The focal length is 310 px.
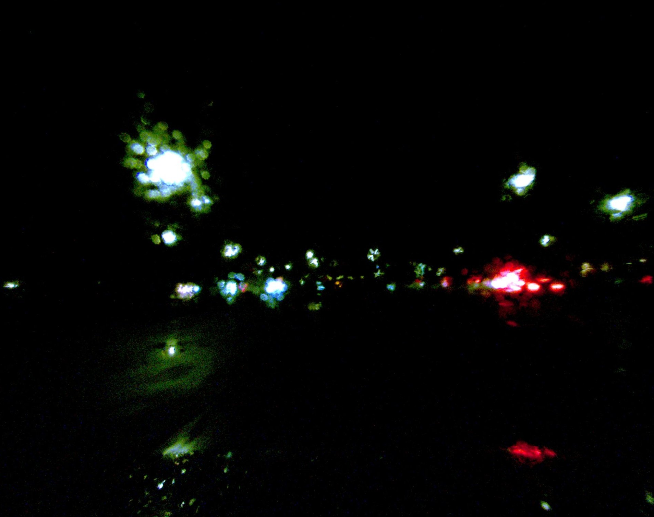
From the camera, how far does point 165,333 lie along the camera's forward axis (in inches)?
424

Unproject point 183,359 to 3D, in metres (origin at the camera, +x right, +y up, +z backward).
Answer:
(-3.11, -2.22, -6.97)

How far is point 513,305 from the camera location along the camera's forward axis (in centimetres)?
906

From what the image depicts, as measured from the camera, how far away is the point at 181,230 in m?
25.1

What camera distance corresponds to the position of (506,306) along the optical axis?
9.07 meters

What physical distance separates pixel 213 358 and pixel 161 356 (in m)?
1.31

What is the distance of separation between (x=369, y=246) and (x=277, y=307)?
43.1 metres

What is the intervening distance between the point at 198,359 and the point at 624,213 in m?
18.2

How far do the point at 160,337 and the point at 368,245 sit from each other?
54.0 meters

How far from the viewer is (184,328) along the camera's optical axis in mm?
11762

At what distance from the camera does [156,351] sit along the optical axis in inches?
318

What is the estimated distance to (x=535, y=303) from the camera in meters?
8.97

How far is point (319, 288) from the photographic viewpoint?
1477 inches

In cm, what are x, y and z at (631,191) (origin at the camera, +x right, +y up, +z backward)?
(1382, 308, -1327)

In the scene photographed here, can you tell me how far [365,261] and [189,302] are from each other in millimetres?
41026

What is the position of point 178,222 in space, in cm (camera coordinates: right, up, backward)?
(-1348, 323, -3034)

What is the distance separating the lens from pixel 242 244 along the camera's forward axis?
800 inches
